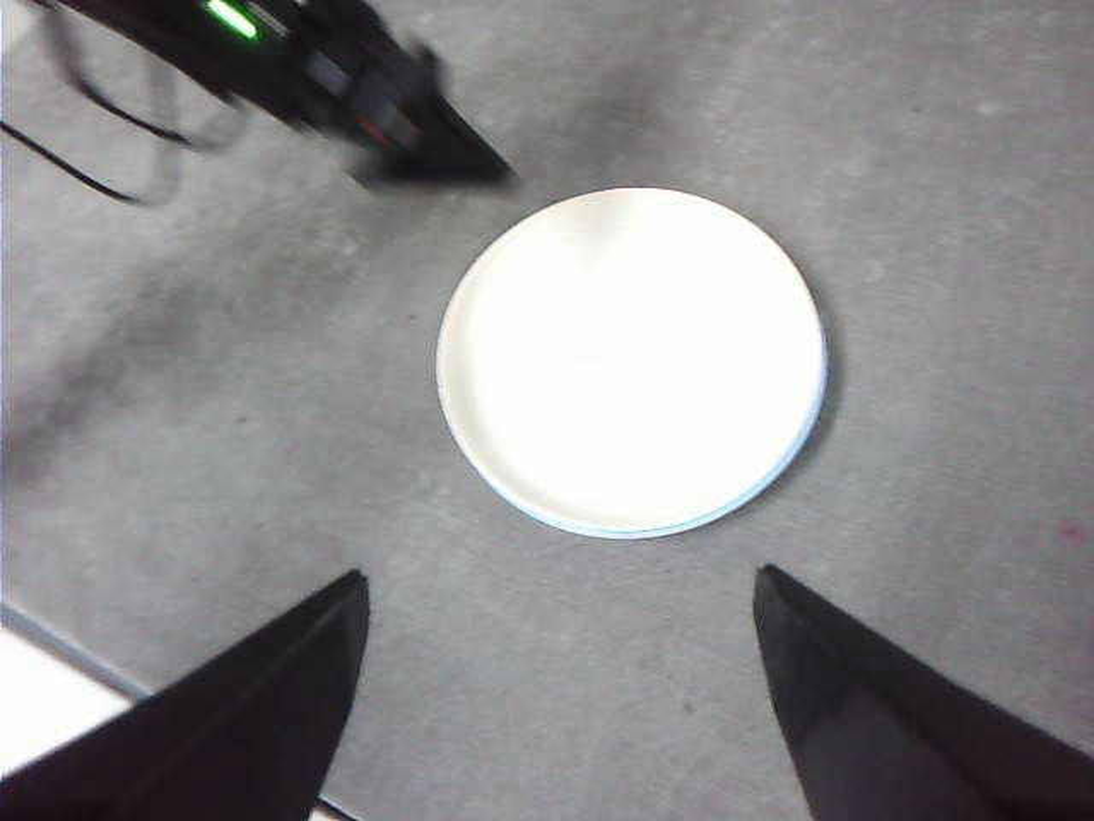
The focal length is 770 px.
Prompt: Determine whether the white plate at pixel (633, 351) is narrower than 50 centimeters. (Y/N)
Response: Y.

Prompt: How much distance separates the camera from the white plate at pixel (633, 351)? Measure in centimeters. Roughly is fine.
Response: ~44 centimeters.

